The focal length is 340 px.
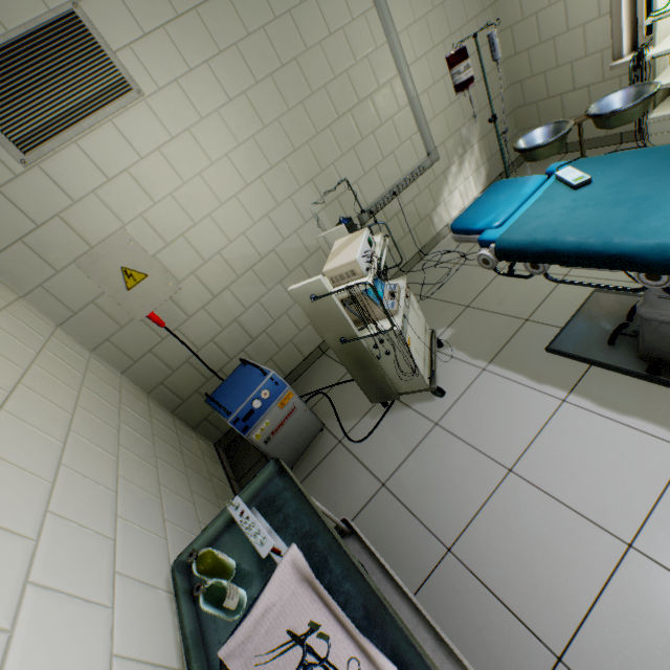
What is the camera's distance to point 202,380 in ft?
9.20

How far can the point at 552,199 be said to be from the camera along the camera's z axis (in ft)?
5.51

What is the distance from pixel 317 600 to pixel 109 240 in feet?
7.37

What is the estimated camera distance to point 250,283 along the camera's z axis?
280cm

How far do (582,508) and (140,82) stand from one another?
3355mm

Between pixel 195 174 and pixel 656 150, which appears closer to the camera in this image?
pixel 656 150

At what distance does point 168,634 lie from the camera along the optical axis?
3.36 ft

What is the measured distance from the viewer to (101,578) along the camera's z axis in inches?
38.8

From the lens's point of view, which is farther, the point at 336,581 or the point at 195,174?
the point at 195,174

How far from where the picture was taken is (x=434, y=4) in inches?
118

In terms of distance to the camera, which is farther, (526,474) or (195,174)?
(195,174)

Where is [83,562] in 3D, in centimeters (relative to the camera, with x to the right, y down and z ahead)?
(-74, 66, 98)

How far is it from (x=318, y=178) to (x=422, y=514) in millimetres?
2606

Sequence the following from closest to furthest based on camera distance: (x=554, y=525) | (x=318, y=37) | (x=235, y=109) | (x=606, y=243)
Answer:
(x=606, y=243)
(x=554, y=525)
(x=235, y=109)
(x=318, y=37)

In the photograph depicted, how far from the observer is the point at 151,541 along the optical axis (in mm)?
1295

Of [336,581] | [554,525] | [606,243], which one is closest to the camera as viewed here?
[336,581]

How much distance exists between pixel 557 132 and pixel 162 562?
3.57 m

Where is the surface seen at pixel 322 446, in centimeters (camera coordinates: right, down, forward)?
(-9, 82, 248)

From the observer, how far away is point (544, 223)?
1.57 metres

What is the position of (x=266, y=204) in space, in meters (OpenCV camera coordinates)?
(-0.55, -1.05, 2.70)

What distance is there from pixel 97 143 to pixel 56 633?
7.98 ft

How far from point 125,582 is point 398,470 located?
1437 millimetres

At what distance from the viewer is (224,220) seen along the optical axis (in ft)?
8.42
